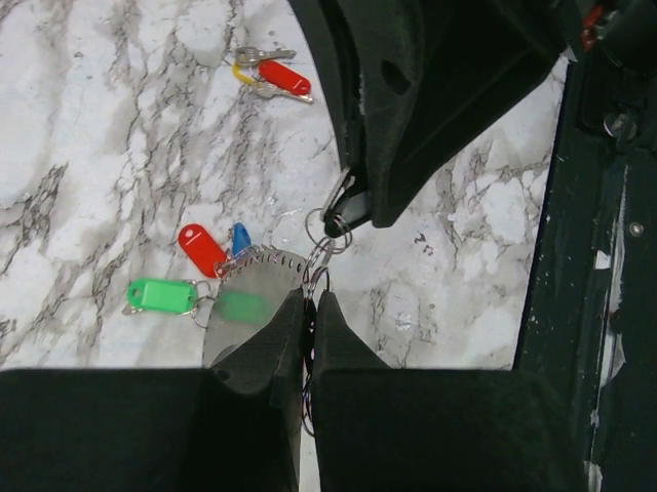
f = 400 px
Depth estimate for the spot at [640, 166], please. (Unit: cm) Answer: The depth is 35.4 cm.
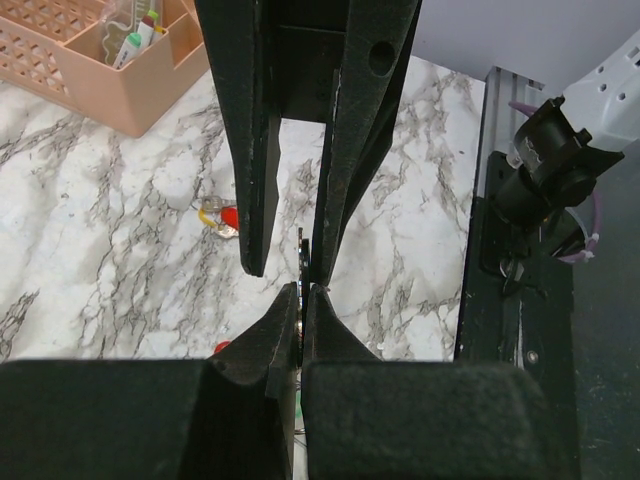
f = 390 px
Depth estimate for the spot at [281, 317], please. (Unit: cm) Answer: The depth is 10.8 cm.
